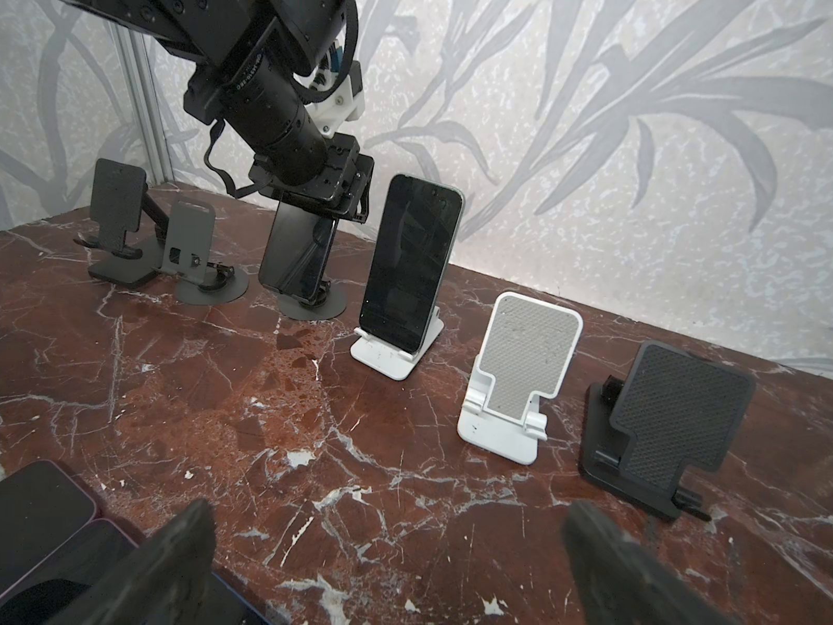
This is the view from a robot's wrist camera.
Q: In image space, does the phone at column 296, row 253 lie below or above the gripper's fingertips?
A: Above.
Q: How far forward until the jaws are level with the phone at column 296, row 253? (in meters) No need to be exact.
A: About 0.30 meters.
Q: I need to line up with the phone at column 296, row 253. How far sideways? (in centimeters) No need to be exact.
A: Left 10 centimeters.
